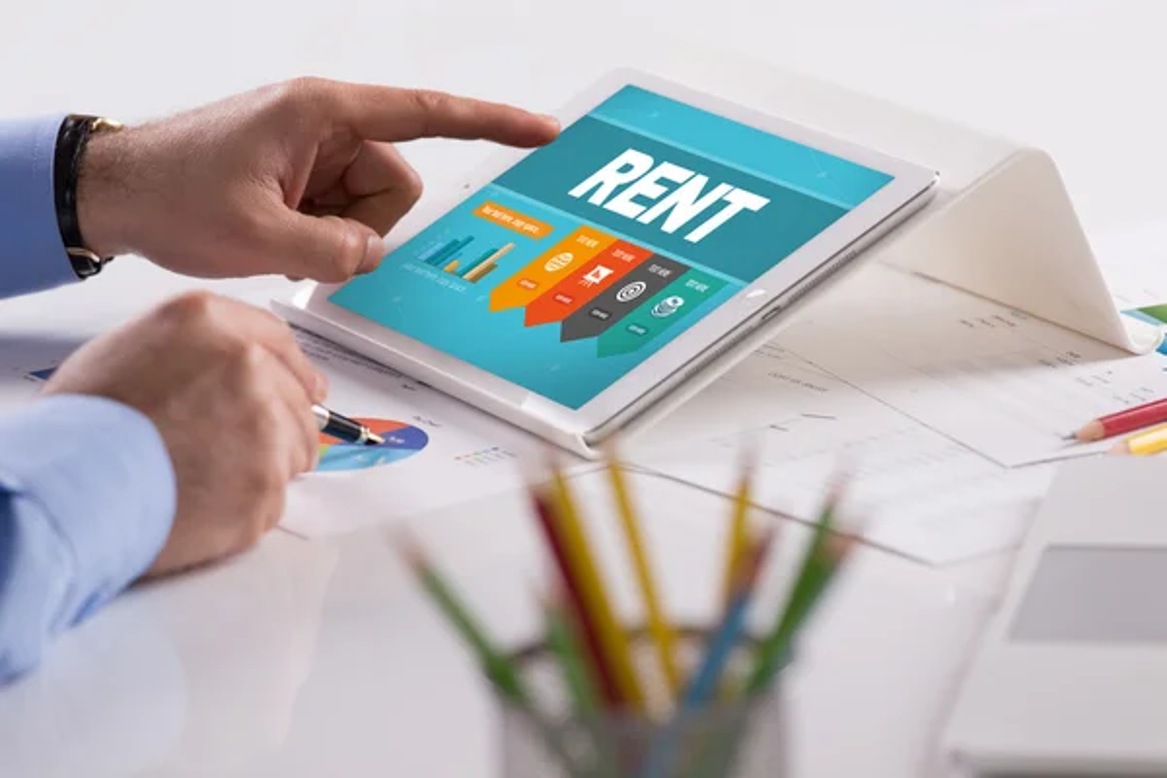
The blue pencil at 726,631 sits 84.3 centimeters from the camera.
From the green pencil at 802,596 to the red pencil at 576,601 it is 6.3 centimeters.
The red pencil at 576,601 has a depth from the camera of 83.9 centimeters.
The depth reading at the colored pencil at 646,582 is 88.2 centimeters.
